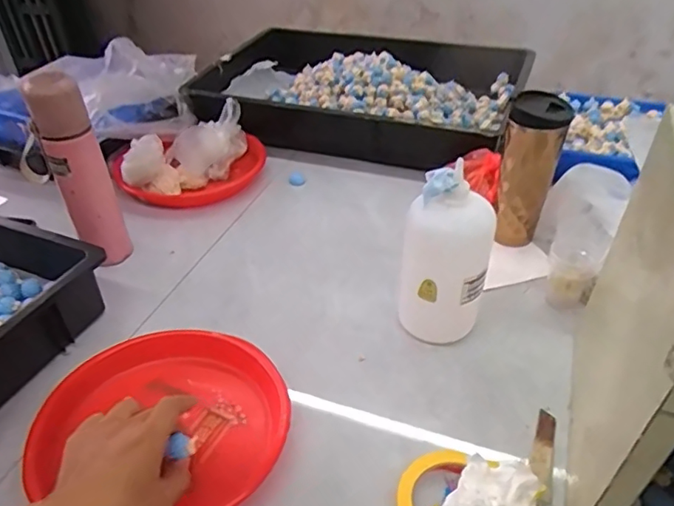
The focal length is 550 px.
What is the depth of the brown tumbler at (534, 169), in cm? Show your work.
Endpoints: (549, 92), (498, 243)
Actual size ≈ 21.7 cm
Apparent size = sqrt((549 - 498)^2 + (243 - 92)^2) = 159 px
Distance = focal length * actual size / apparent size = 550 * 21.7 / 159 = 75.1 cm
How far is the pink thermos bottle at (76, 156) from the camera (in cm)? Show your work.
Endpoints: (44, 68), (112, 265)
Actual size ≈ 27.8 cm
Apparent size = sqrt((112 - 44)^2 + (265 - 68)^2) = 208 px
Distance = focal length * actual size / apparent size = 550 * 27.8 / 208 = 73.5 cm
